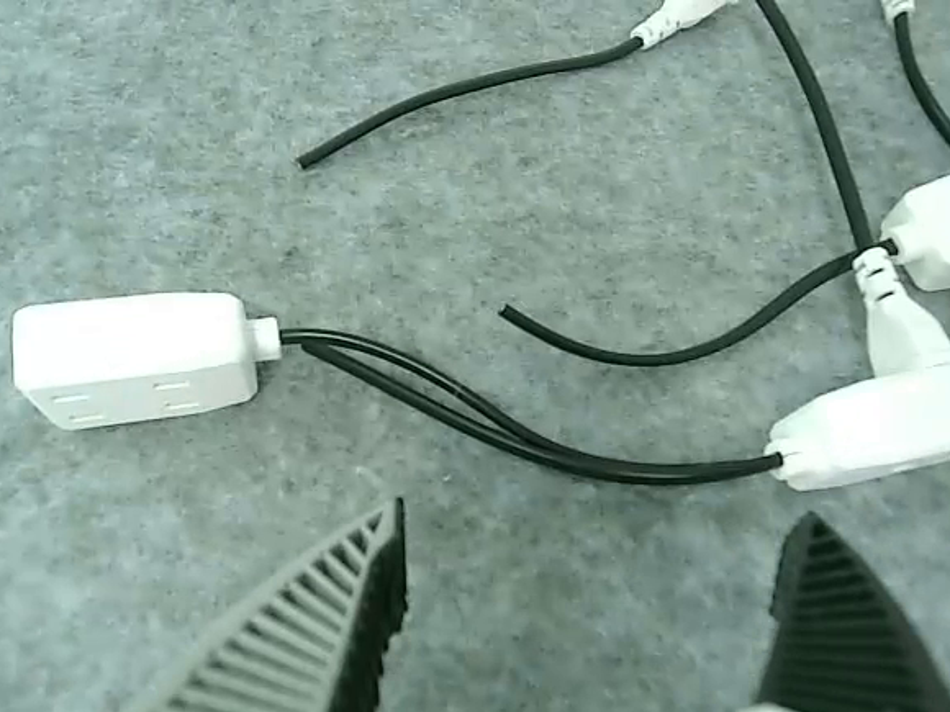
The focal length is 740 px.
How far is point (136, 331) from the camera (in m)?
0.169
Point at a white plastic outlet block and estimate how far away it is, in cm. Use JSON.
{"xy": [125, 356], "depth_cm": 16.7}
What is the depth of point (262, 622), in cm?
9.4
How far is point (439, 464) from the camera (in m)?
0.192
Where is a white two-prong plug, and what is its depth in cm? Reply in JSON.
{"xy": [900, 321], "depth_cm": 19.8}
